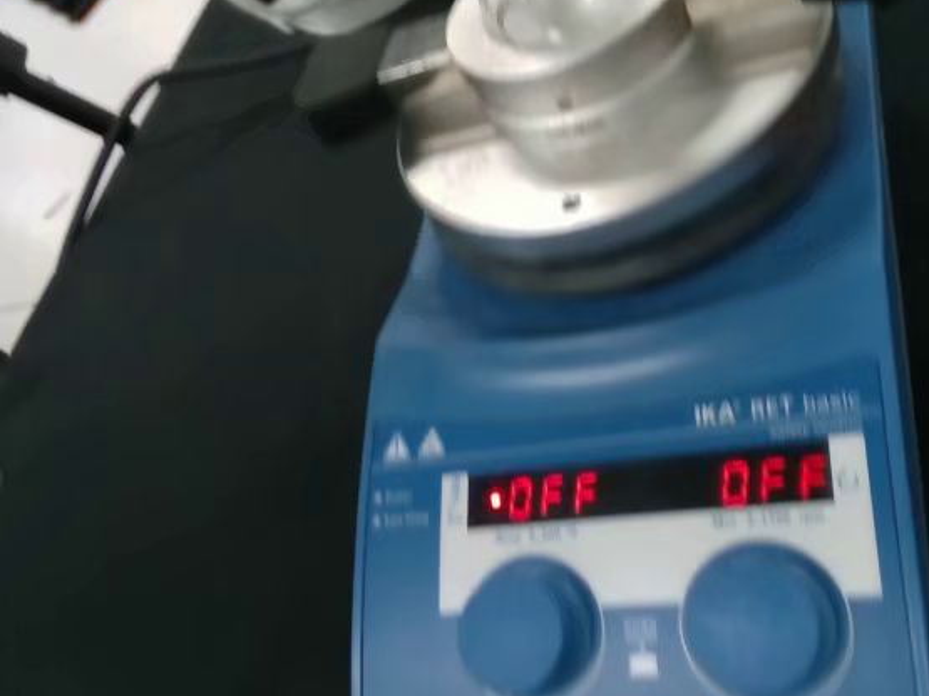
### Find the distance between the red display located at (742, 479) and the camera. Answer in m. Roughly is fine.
Around 0.27 m.

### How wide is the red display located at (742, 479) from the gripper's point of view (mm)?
Around 13 mm.

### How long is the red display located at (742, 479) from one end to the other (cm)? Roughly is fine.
Around 10 cm.

